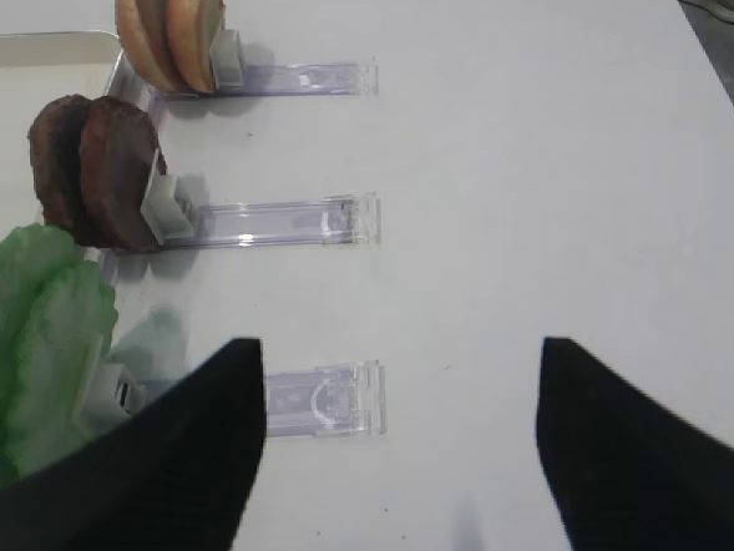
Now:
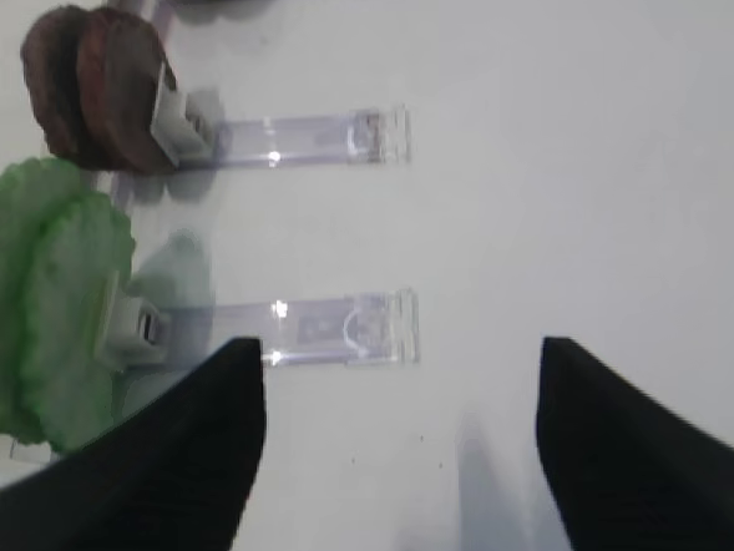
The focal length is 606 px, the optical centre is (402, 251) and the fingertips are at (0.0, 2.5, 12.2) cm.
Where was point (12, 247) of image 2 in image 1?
[11, 301]
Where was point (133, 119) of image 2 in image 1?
[127, 197]
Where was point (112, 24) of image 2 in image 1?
[114, 111]
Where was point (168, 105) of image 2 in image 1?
[159, 187]
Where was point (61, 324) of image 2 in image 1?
[47, 381]
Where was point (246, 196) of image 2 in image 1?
[225, 275]
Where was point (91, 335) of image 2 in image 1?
[71, 398]
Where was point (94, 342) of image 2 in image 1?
[72, 405]
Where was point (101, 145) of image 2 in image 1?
[95, 220]
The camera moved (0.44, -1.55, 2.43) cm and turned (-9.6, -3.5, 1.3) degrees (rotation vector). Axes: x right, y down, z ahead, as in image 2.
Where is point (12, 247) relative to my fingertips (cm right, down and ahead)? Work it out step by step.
In image 1: (11, 301)
Lens distortion: small
Without the rotation = (11, 301) rotated by (9.6, 3.5, -1.3) degrees = (62, 207)
Shift in x = 62 - 12 = 50 px
Pixels from centre = 62 - 402 = -340 px
Depth = (focal length * move right - pixels from centre * move ahead) / shift = (606 * 0.44 - (-340) * 2.43) / 50 = (266.64 - (-826.2)) / 50 = 1092.84 / 50 = 21.9 cm
Right of the camera = (x - centre x) * depth / focal length = (12 - 402) * 21.9 / 606 = -14.1 cm
Down from the camera = (y - centre y) * depth / focal length = (247 - 251) * 21.9 / 606 = -0.1 cm
From the fingertips = (right, down, depth) - fingertips = (-14.1, -0.1, 21.9) - (0.0, 2.5, 12.2) = (-14.1, -2.6, 9.7) cm
Between the fingers? no
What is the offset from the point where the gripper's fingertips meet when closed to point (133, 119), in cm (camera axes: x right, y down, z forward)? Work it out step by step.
In image 1: (127, 197)
Lens distortion: small
Without the rotation = (127, 197) rotated by (9.6, 3.5, -1.3) degrees = (161, 101)
Shift in x = 161 - 133 = 28 px
Pixels from centre = 161 - 402 = -241 px
Depth = (focal length * move right - pixels from centre * move ahead) / shift = (606 * 0.44 - (-241) * 2.43) / 28 = (266.64 - (-585.63)) / 28 = 852.27 / 28 = 30.4 cm
Right of the camera = (x - centre x) * depth / focal length = (133 - 402) * 30.4 / 606 = -13.5 cm
Down from the camera = (y - centre y) * depth / focal length = (119 - 251) * 30.4 / 606 = -6.6 cm
From the fingertips = (right, down, depth) - fingertips = (-13.5, -6.6, 30.4) - (0.0, 2.5, 12.2) = (-13.5, -9.1, 18.2) cm
Between the fingers? no
